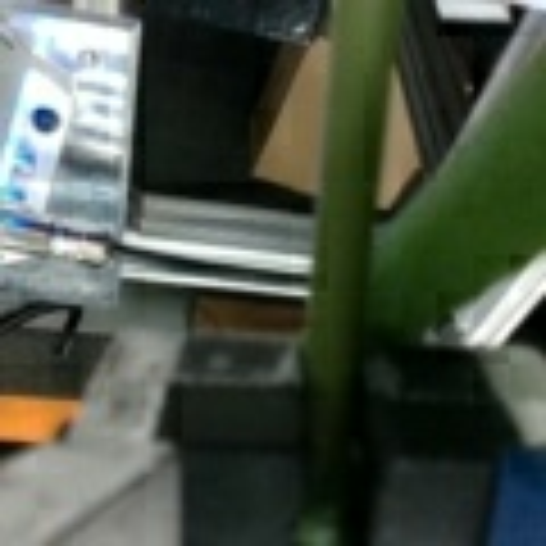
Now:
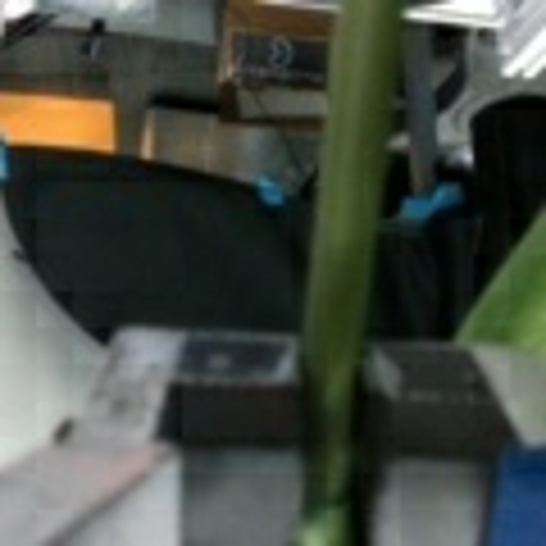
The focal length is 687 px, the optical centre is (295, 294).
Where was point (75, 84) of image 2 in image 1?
[42, 381]
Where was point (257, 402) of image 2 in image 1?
on the gripper
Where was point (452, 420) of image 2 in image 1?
on the gripper
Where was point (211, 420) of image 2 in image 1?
on the gripper
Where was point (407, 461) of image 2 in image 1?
on the gripper
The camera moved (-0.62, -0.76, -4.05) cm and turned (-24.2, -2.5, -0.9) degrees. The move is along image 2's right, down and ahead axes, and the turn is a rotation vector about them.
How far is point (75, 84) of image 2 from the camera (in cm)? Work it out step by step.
Match in image 1: (42, 381)
Lens distortion: small
Corrected for the turn = (42, 381) rotated by (24.2, 2.5, 0.9) degrees = (68, 81)
Parallax in x = 68 − 75 = -7 px, too small to triangulate
Depth ≈ 204.2 cm
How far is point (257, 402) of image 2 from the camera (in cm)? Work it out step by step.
Match in image 1: it moves with the camera, so can't triangulate
Depth ≈ 6.2 cm
